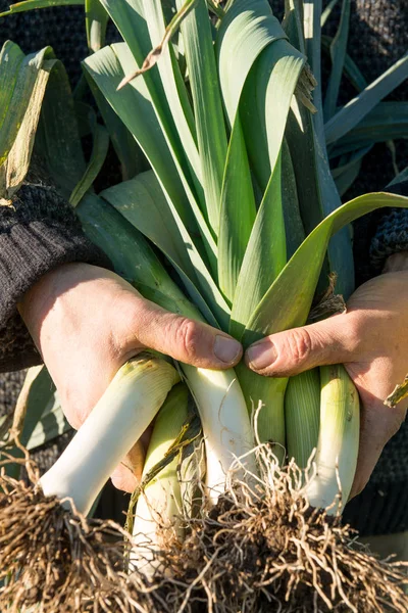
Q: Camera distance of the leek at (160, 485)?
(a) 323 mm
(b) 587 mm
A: b
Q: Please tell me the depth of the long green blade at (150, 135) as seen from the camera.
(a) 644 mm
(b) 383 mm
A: a
